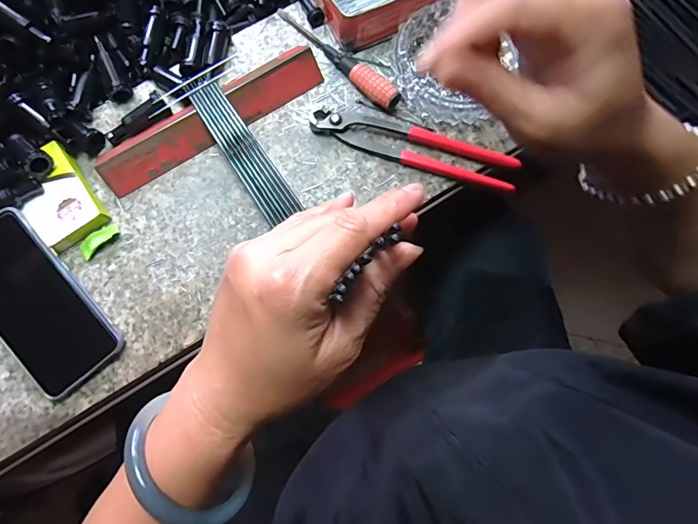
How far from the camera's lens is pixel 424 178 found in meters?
0.403

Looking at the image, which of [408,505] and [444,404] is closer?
[408,505]

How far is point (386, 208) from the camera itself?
0.596ft

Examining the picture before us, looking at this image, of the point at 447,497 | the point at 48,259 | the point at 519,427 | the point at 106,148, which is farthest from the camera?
the point at 106,148

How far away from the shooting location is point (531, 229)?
1.849 ft

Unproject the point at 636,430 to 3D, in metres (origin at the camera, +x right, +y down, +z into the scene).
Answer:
(0.165, 0.096, 0.264)

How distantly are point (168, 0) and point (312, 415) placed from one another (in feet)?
1.678

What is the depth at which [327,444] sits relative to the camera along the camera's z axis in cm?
40.6

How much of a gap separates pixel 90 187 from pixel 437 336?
1.354 ft

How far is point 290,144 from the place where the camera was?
1.323 ft

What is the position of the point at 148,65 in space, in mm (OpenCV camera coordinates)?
(-200, -195, 393)

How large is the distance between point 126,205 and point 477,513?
369 millimetres

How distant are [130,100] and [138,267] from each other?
0.173 metres

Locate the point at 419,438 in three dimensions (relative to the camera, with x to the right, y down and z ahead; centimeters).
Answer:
(5.7, 14.4, 36.7)

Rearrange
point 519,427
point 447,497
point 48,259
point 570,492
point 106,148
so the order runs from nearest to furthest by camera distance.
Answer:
point 570,492, point 447,497, point 519,427, point 48,259, point 106,148

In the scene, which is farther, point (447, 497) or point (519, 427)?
point (519, 427)

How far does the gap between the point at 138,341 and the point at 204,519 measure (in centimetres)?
20.4

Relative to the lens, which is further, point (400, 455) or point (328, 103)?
point (328, 103)

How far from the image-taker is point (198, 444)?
0.190 meters

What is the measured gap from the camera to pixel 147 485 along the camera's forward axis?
0.196m

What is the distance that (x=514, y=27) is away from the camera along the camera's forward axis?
0.164 meters

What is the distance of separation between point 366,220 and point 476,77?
77 millimetres

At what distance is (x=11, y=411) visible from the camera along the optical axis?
0.349 m
